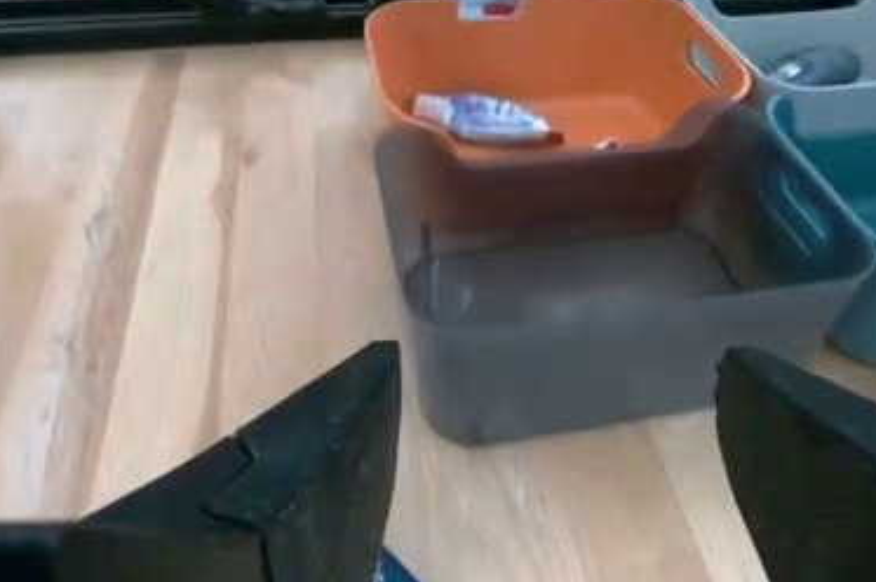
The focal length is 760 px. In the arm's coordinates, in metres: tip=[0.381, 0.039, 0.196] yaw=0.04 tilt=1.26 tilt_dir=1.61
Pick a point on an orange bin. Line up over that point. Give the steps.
Orange bin: at (548, 69)
Spot straight below the gripper: below the picture
Offset right in the picture ≈ 0.034 m
Offset up in the picture ≈ 0.399 m
Picture right, in the arm's axes = (cos(yaw), sin(yaw)) = (cos(0.04), sin(0.04)) = (0.999, 0.040)
Picture up, in the arm's axes = (-sin(yaw), cos(yaw)) = (-0.040, 0.999)
Move = offset right × picture right + offset up × picture up = 0.034 × (0.999, 0.040) + 0.399 × (-0.040, 0.999) = (0.018, 0.400) m
New position = tip + move = (0.381, 0.039) + (0.018, 0.400) = (0.399, 0.439) m
Length of the move = √(0.018² + 0.400²) = 0.400 m
Lined up before moving (within 0.02 m)? 0.400 ≥ 0.02, so no
